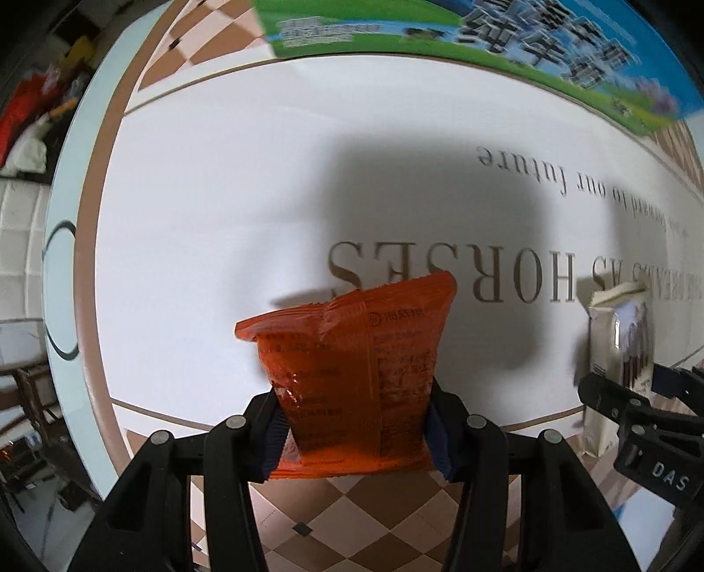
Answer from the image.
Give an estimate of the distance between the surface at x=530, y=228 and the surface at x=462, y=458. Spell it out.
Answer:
Twelve centimetres.
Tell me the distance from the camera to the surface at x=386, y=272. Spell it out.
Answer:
Twelve centimetres.
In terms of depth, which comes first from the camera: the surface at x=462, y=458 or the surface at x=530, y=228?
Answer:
The surface at x=462, y=458.
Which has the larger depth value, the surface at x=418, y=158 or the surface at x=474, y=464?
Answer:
The surface at x=418, y=158.
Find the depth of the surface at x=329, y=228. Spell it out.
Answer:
Twelve centimetres.
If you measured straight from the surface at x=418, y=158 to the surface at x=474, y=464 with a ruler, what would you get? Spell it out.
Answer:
Thirteen centimetres.
